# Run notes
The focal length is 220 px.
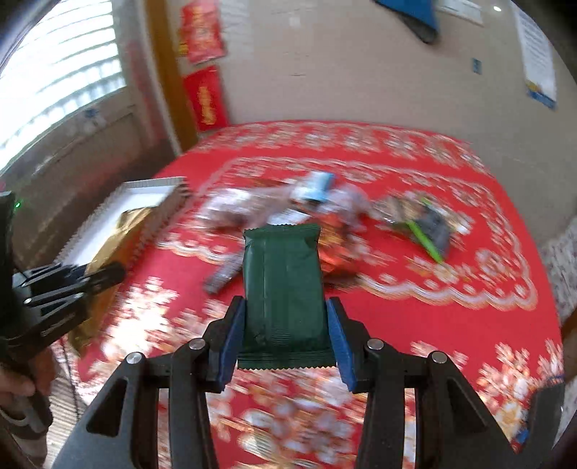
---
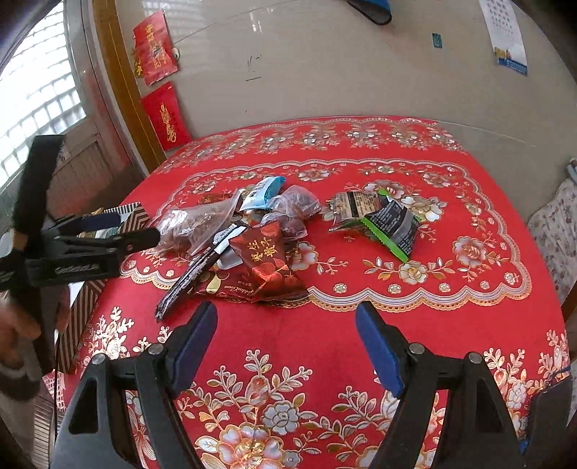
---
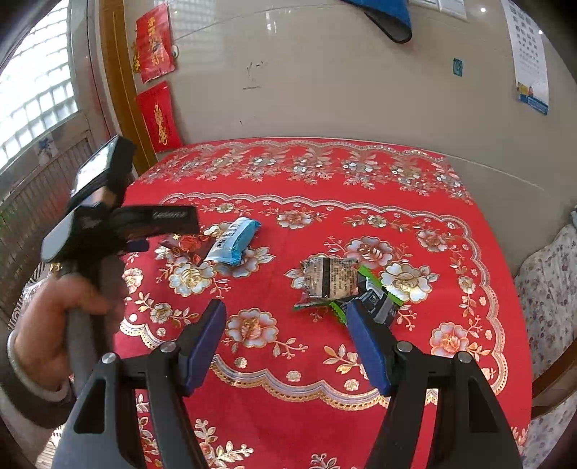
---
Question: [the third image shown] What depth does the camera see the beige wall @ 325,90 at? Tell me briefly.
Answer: I'd say 46 centimeters.

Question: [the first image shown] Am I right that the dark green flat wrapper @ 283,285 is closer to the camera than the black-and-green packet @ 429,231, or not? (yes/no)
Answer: yes

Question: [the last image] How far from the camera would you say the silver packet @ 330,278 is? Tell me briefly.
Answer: I'd say 21 centimeters.

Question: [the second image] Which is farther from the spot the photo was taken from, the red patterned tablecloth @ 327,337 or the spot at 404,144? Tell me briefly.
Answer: The spot at 404,144 is the more distant one.

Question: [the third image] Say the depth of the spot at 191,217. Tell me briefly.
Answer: Looks like 19 centimeters.

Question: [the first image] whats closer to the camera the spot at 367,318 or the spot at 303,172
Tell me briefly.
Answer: The spot at 367,318, by the look of it.

